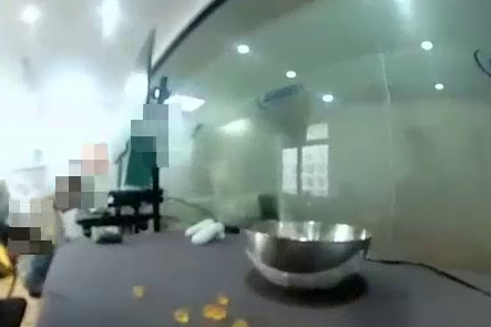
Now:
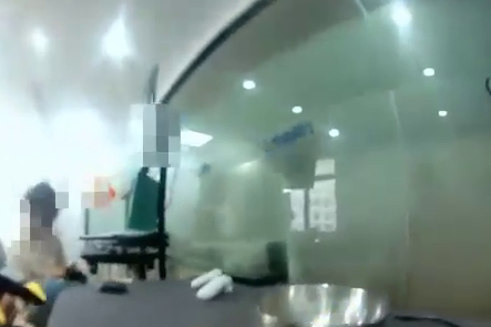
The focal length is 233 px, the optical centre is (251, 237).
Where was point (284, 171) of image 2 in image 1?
[276, 129]
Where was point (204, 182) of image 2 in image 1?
[197, 140]
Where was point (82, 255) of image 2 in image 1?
[78, 220]
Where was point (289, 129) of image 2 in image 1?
[280, 88]
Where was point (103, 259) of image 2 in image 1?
[98, 223]
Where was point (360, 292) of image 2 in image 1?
[346, 227]
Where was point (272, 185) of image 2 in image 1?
[263, 143]
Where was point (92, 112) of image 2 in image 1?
[84, 80]
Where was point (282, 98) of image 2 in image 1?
[276, 62]
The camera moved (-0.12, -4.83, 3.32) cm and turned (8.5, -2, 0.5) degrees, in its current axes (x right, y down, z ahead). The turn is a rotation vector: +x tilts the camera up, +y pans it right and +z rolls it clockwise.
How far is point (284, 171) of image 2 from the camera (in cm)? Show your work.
Match in image 1: (276, 129)
Lens distortion: too large to triangulate
Estimated depth ~ 80.9 cm
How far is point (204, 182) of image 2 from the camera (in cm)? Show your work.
Match in image 1: (197, 140)
Lens distortion: too large to triangulate
Estimated depth ~ 127.7 cm
